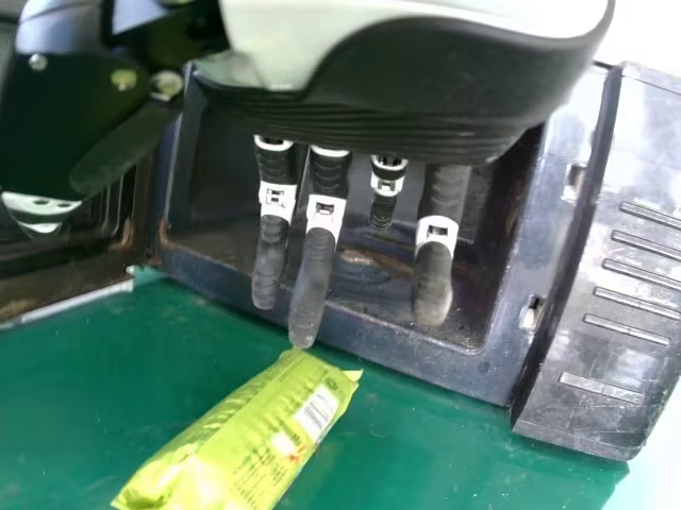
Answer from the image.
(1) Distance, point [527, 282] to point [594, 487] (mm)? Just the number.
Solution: 151
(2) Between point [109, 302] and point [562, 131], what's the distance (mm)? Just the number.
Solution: 381
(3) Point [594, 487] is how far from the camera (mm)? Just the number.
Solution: 189
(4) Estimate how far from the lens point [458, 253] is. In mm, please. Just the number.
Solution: 528
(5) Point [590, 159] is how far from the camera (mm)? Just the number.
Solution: 217
